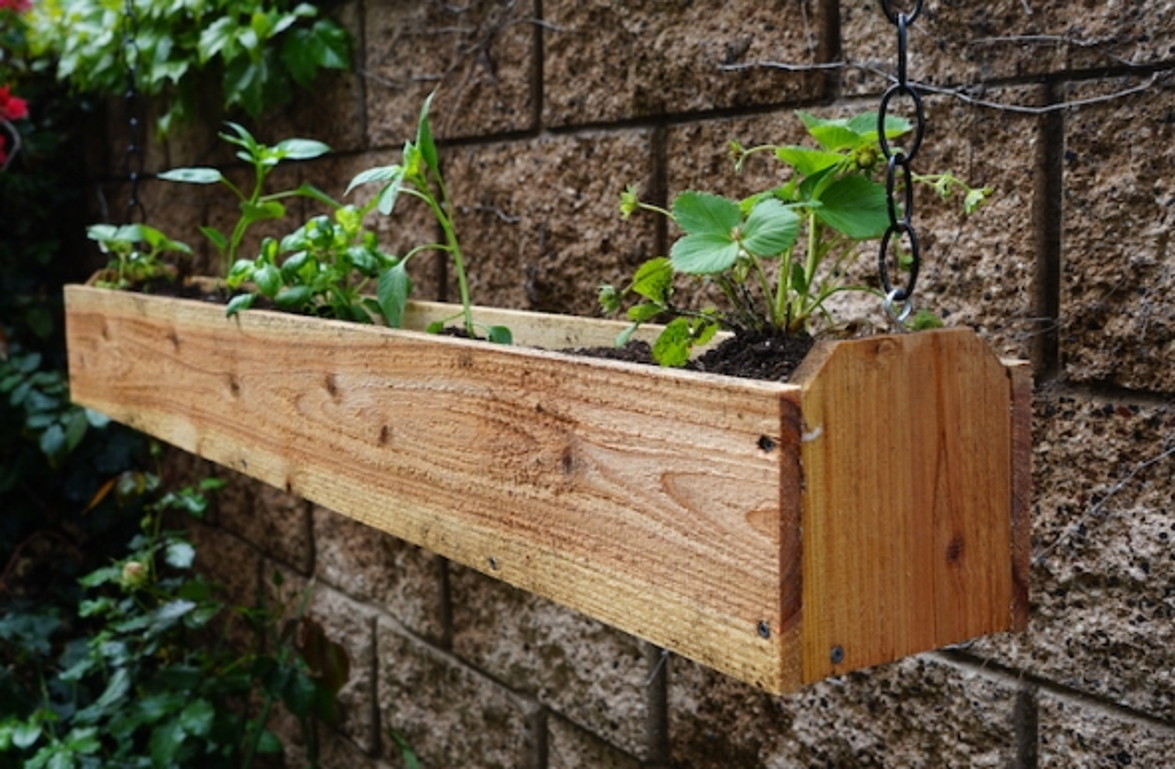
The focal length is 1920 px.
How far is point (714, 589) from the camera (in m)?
1.064
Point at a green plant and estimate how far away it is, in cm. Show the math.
Location: (772, 239)
Edge pixels: (621, 338), (907, 132)
Size in pixels = sqrt((907 - 621)^2 + (338 - 132)^2) = 352 px
True size ≈ 20.9 cm
Distance from the camera = focal length * true size / size in pixels = 1920 * 20.9 / 352 = 114.0 cm
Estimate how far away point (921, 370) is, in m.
1.062
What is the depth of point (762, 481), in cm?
102.0
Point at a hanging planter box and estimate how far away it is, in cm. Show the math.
Location: (623, 469)
Edge pixels: (74, 366), (1020, 541)
Size in pixels = sqrt((1020 - 74)^2 + (541 - 366)^2) = 962 px
True size ≈ 55.5 cm
Distance from the camera = focal length * true size / size in pixels = 1920 * 55.5 / 962 = 110.8 cm
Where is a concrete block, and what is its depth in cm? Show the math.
Location: (1120, 239)
Edge pixels: (1120, 80), (1120, 386)
Size in pixels = 386 - 80 = 306 px
True size ≈ 20.5 cm
Distance from the camera = focal length * true size / size in pixels = 1920 * 20.5 / 306 = 128.6 cm
